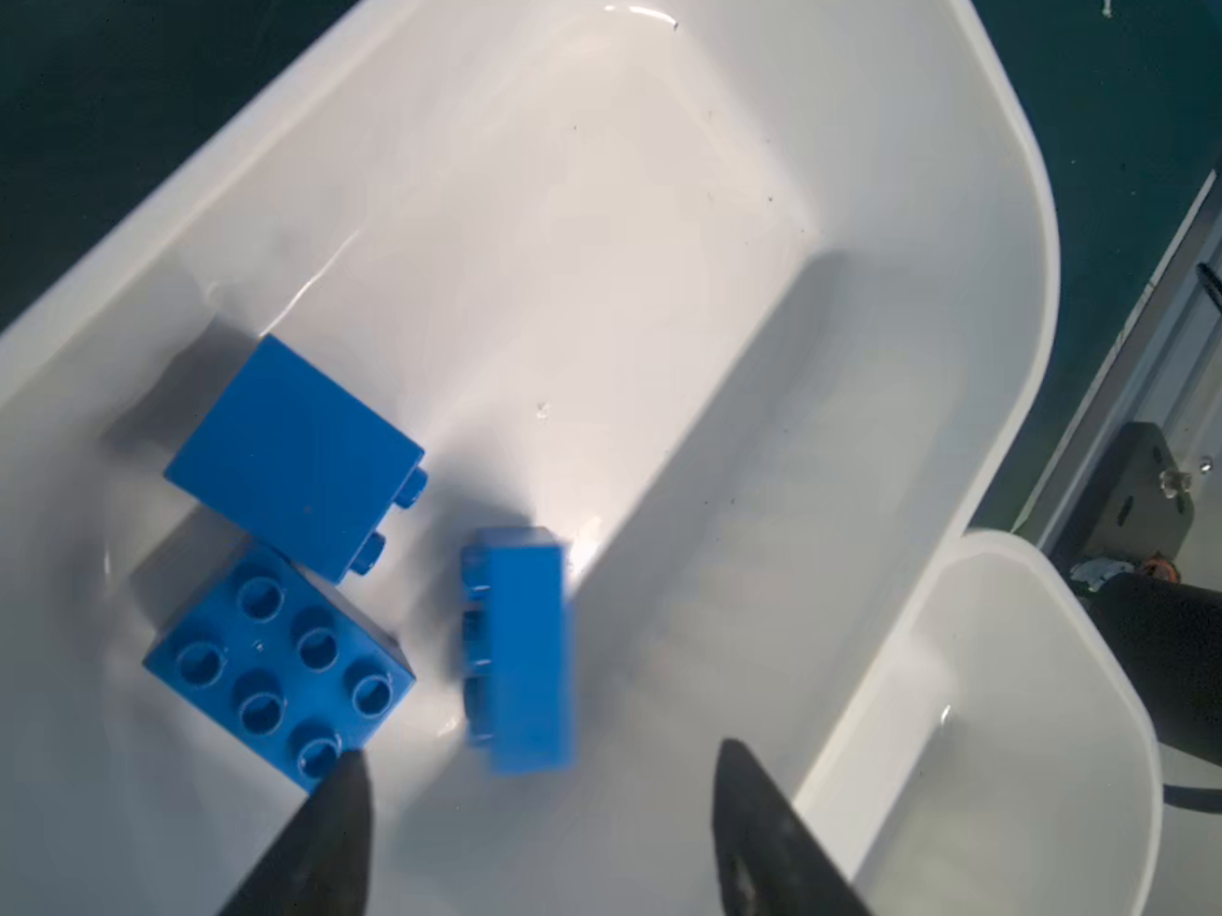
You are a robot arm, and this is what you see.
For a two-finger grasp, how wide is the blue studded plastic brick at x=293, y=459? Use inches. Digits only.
1.5

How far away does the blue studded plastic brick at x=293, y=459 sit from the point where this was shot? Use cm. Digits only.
12.3

